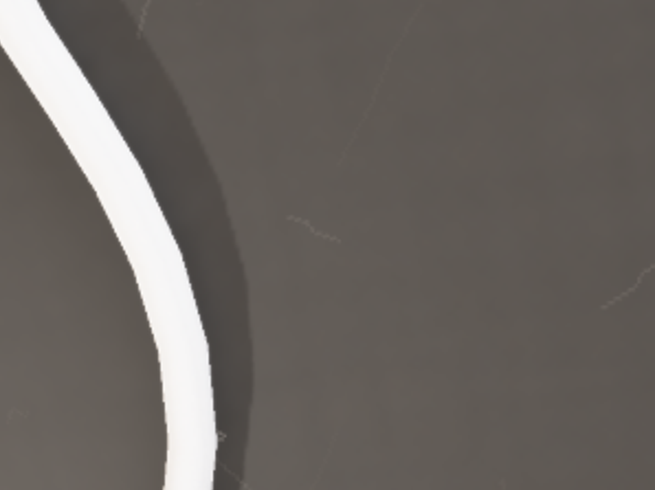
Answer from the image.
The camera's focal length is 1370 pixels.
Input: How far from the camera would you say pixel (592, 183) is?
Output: 16.2 cm
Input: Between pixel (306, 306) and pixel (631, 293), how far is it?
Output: 4.0 cm
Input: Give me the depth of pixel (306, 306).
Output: 17.0 cm
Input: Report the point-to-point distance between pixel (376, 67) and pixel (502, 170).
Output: 1.9 cm
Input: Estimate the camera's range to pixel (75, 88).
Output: 16.0 cm
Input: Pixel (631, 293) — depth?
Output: 16.5 cm
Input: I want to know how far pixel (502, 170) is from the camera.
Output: 16.3 cm
